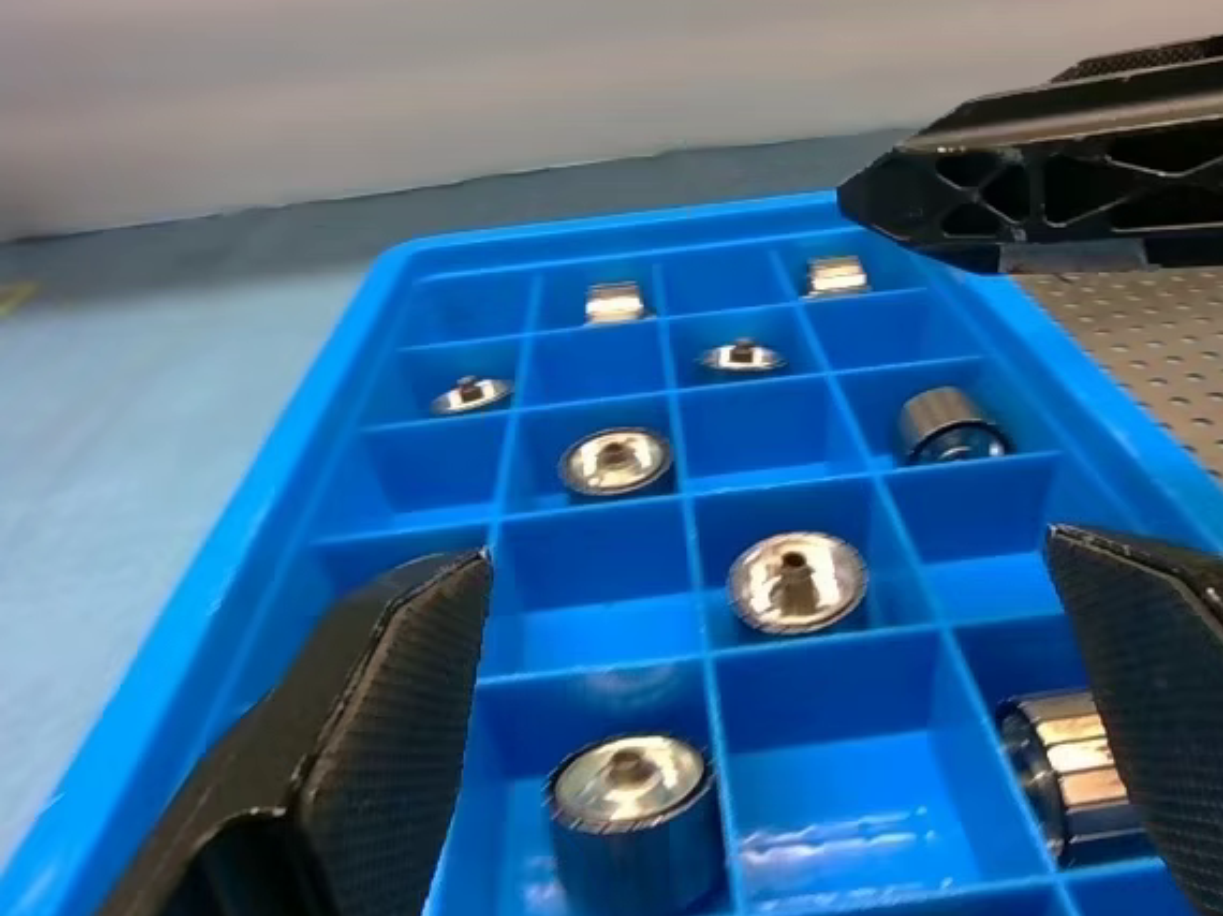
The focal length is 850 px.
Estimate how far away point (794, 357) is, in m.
0.299
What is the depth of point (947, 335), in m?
0.288
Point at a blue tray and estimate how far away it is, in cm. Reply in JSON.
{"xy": [880, 824], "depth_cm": 18.2}
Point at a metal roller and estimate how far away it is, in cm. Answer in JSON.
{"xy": [631, 799], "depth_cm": 16.1}
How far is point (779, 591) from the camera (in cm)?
20.7
